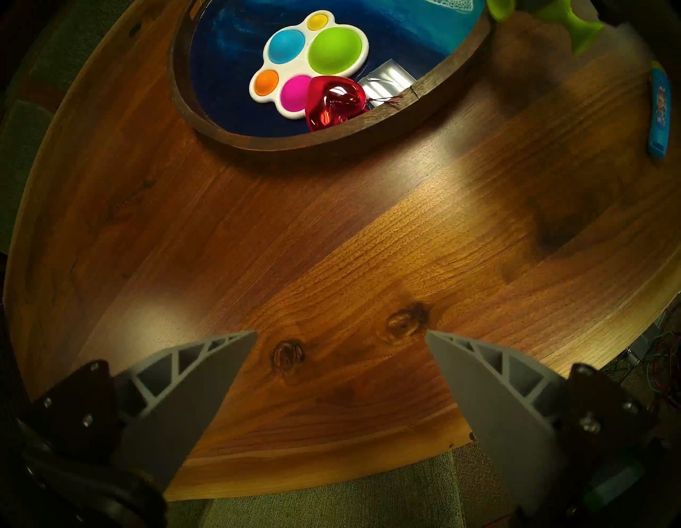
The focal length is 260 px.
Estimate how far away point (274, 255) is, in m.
0.298
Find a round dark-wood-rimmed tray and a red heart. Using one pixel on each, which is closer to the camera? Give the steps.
Round dark-wood-rimmed tray: pixel (434, 89), depth: about 19.8 cm
Red heart: pixel (336, 99), depth: about 23.0 cm
Compare the depths: 19.8 < 23.0
Closer to the camera: round dark-wood-rimmed tray
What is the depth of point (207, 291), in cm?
32.9
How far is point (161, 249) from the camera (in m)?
0.353
